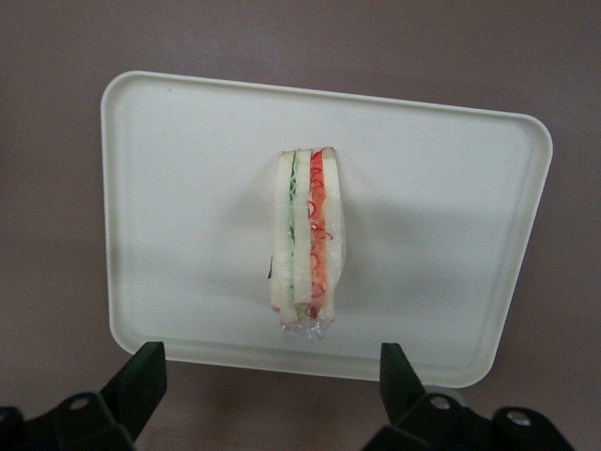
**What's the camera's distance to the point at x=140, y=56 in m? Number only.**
0.299

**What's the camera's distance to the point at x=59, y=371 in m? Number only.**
0.382

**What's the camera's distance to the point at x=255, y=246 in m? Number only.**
0.339

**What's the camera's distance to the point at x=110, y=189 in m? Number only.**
0.325

